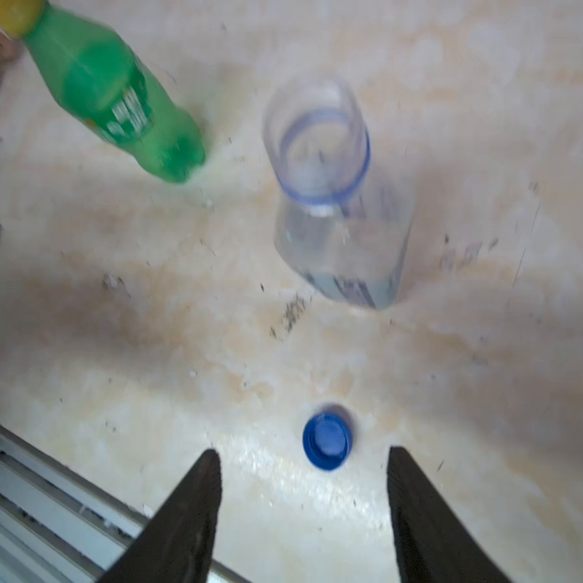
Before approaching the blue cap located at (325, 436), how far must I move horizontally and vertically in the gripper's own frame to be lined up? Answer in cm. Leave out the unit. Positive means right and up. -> [1.3, -10.1]
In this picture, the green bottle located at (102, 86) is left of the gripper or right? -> left
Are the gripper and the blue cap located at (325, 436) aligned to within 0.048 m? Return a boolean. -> false
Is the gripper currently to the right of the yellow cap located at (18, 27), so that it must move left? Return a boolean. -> true
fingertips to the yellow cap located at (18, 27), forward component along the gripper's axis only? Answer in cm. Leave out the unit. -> 15.8
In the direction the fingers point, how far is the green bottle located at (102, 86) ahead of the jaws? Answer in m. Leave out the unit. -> 0.186
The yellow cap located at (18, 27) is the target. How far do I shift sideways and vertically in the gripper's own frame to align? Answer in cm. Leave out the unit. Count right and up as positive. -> [-16.2, 12.7]
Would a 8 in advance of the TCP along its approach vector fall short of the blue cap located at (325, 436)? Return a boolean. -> false
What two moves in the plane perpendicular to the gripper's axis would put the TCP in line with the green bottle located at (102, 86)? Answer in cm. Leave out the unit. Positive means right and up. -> [-13.7, 10.2]
